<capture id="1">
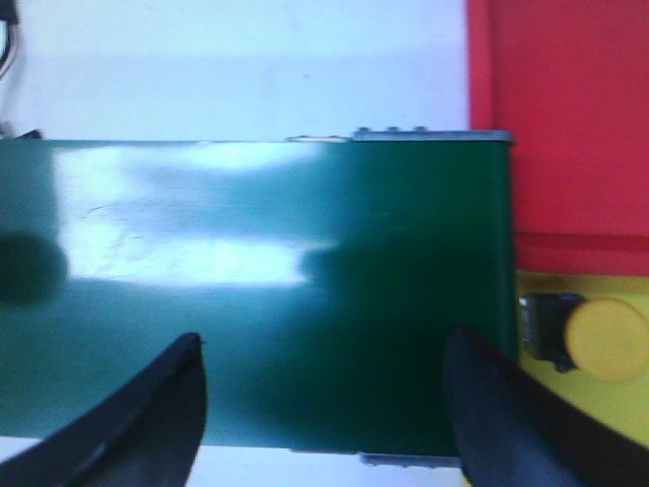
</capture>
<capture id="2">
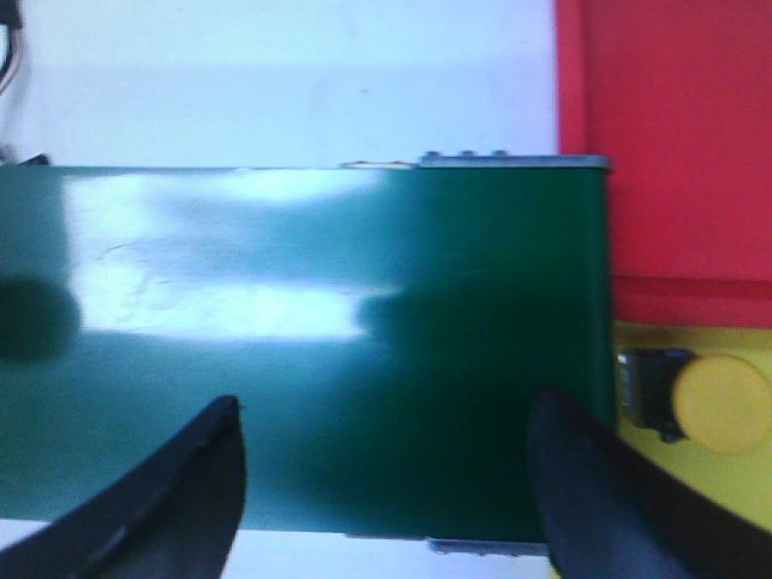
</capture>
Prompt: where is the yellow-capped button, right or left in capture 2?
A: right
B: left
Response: A

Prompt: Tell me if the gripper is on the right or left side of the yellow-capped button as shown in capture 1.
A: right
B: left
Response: B

